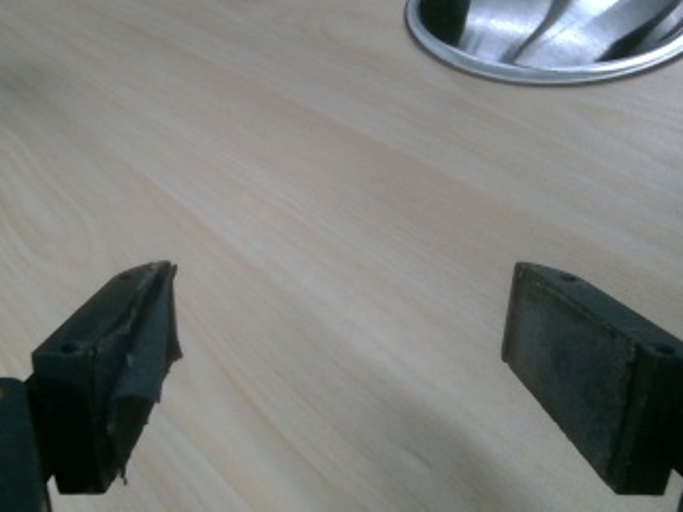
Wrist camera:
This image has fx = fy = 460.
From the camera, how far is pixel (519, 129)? 8 in.
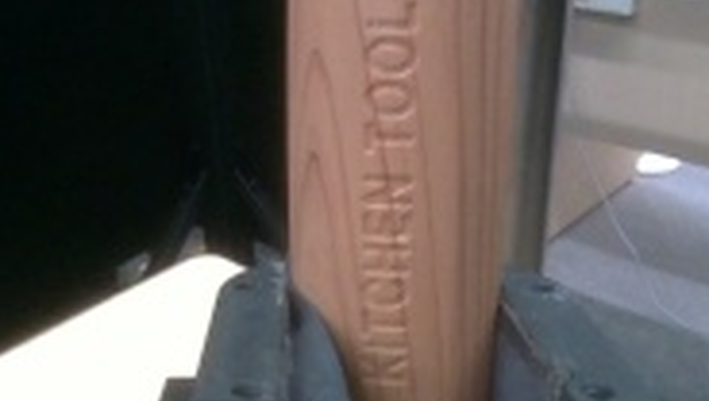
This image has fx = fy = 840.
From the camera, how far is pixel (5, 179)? 44 in.
